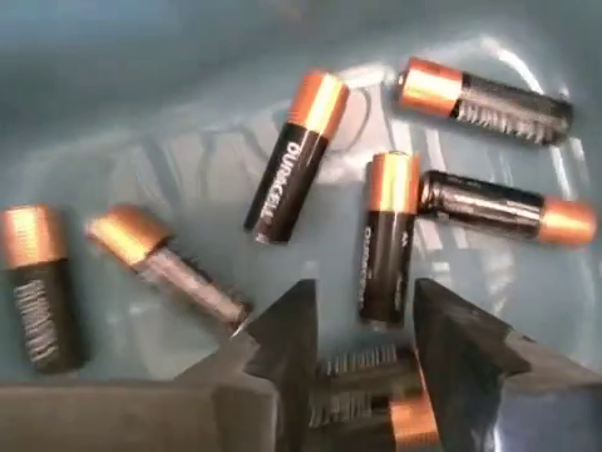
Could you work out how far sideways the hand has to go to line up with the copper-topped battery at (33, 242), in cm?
left by 9.2 cm

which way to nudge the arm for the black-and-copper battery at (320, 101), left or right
left

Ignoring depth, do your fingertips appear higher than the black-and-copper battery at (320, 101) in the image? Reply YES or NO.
NO

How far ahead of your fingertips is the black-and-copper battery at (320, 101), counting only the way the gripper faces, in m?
0.024 m

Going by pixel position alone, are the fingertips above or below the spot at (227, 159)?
below

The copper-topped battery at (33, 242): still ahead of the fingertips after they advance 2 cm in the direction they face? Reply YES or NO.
NO

